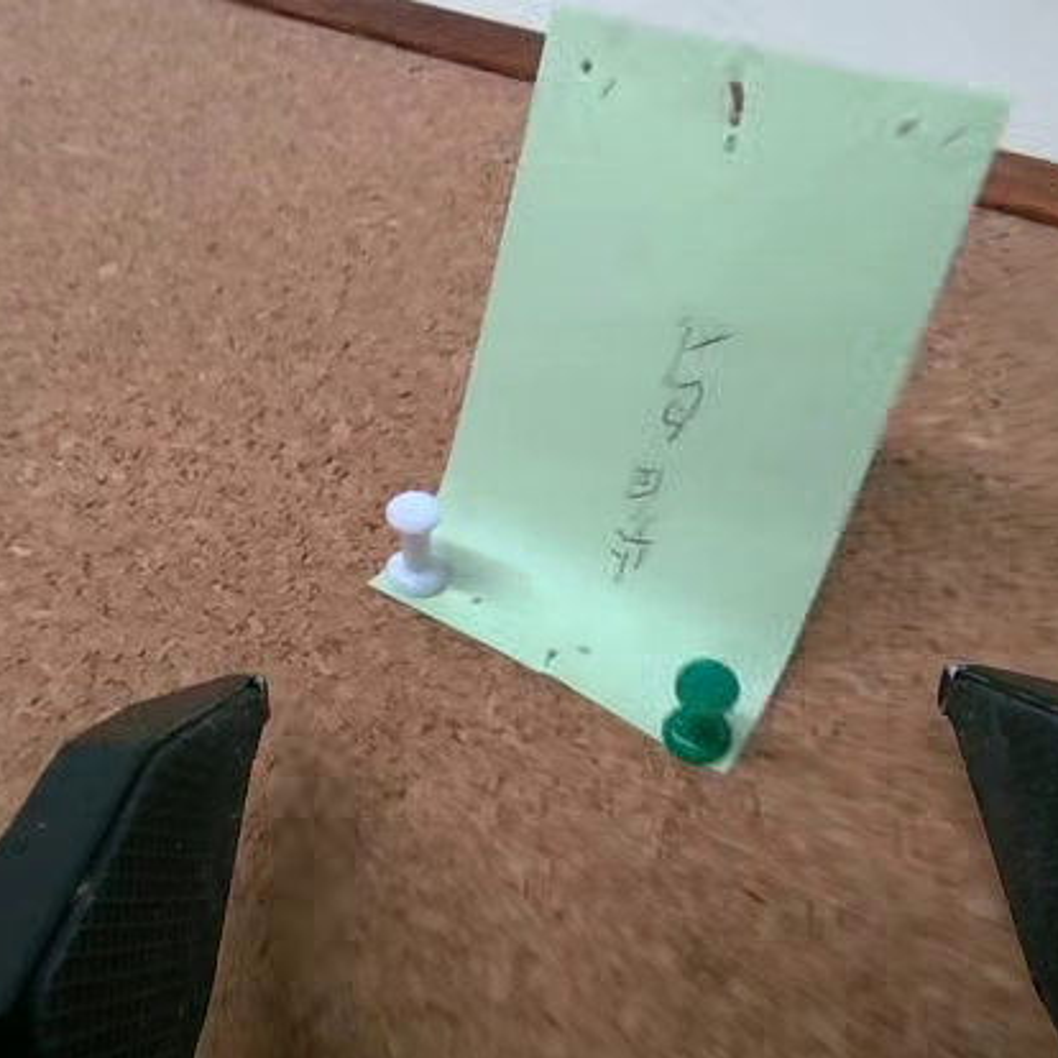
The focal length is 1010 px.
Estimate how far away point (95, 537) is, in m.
0.14
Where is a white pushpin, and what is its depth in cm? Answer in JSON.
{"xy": [417, 543], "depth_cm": 12.2}
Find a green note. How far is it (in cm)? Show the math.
Location: (724, 384)
Edges: (570, 689), (783, 54)
Size in the image = sqrt((783 - 570)^2 + (689 - 54)^2) = 670 px
True size: about 7.3 cm
Depth = focal length * true size / size in the image = 1010 * 7.3 / 670 = 11.0 cm
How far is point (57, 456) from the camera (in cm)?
14.5
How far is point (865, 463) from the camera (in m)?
0.11
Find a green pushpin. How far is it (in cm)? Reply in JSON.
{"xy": [701, 711], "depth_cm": 10.7}
